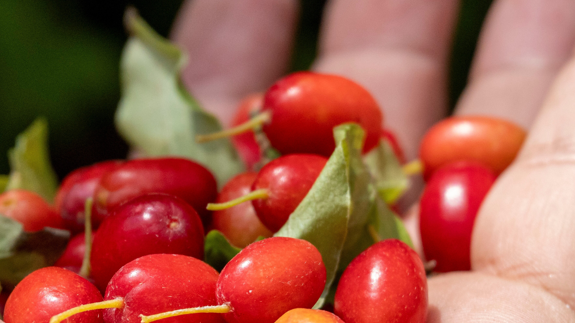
d(the narrow green leaf at pixel (342,211), the yellow stem at pixel (187,311)): 3 cm
the narrow green leaf at pixel (342,211) observed depth: 13 cm
camera depth of the yellow stem at pixel (187,311): 12 cm
direct distance the spot at pixel (241,289)–the spot at pixel (556,184): 6 cm
depth to the spot at pixel (556,184): 15 cm
the spot at pixel (40,313) to the spot at pixel (381,314) dist: 4 cm
depth of the spot at pixel (40,313): 12 cm
